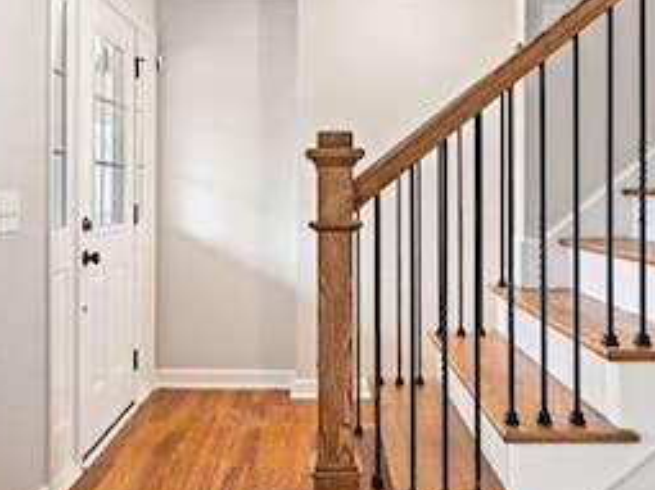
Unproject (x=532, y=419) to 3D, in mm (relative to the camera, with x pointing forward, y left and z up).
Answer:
(2261, -508, -426)

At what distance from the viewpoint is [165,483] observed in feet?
11.8

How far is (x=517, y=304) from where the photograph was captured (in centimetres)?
297

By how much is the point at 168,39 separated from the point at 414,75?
4.75 feet

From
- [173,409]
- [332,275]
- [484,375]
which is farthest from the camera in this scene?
[173,409]

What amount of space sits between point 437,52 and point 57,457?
279 centimetres

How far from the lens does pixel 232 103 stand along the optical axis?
515 centimetres

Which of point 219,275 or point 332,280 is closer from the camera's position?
point 332,280

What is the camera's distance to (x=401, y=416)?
9.40ft

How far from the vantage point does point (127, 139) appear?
459cm

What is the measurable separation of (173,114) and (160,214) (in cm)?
58

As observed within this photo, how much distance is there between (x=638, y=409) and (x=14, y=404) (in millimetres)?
1877

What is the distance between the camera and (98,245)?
159 inches

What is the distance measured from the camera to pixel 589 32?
11.1ft

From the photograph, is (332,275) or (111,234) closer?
(332,275)

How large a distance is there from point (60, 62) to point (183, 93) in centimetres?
174

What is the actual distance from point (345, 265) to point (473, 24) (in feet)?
9.73

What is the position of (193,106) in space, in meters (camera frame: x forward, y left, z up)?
(5.15, 0.77, 0.81)

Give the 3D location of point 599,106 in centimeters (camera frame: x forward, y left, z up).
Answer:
(342, -105, 54)

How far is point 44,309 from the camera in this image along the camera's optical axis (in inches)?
125

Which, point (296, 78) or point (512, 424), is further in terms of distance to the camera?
point (296, 78)

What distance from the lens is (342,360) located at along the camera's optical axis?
2.20 m

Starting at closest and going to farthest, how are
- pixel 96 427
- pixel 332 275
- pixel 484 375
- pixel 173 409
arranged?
pixel 332 275, pixel 484 375, pixel 96 427, pixel 173 409
